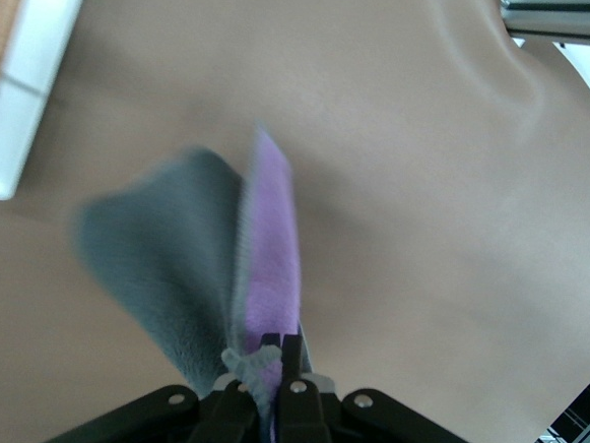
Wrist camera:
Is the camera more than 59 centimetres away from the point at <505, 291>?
Yes.
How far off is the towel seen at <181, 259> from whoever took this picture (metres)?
Roughly 0.235 metres.
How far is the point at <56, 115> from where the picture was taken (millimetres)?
Roughly 370 millimetres.
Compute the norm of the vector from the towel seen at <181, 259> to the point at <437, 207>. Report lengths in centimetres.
Roughly 47.3 centimetres.
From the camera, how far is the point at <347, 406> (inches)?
Roughly 4.3 inches.
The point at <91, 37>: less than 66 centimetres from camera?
Yes.
